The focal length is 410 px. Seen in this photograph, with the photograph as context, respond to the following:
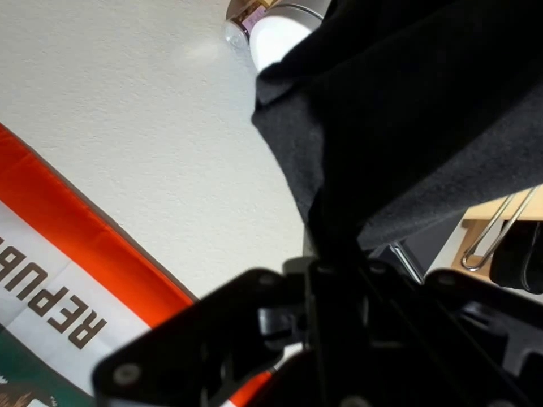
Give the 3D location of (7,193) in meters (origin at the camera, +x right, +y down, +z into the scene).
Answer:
(-0.585, -0.022, 0.892)

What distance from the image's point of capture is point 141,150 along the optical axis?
1025 mm

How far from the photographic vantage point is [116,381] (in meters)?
0.082

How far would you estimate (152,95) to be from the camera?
1036mm

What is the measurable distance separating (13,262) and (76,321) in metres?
0.191

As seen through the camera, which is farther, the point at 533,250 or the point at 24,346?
the point at 533,250

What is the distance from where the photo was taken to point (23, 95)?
0.919m

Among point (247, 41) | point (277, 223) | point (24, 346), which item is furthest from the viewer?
point (277, 223)

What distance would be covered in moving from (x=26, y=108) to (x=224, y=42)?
0.523 m

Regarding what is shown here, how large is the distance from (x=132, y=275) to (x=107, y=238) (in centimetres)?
10.8

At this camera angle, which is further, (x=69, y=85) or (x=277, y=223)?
(x=277, y=223)

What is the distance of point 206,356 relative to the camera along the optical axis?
0.095 metres

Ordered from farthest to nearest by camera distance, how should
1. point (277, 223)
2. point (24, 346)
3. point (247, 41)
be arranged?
point (277, 223)
point (247, 41)
point (24, 346)

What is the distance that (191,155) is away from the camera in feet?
3.534

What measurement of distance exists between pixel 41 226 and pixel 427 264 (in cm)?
83.4

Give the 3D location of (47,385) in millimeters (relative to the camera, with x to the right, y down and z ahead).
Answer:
(-503, 411, 908)

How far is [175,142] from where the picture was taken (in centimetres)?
106.0

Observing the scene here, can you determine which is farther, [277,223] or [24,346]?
[277,223]

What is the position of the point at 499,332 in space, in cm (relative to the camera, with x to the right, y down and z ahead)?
(5.8, 3.3, 10.9)

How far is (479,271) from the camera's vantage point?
1212 mm

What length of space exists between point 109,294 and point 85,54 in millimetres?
577

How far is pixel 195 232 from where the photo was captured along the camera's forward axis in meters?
1.080

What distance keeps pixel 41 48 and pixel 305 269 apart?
1.040 m
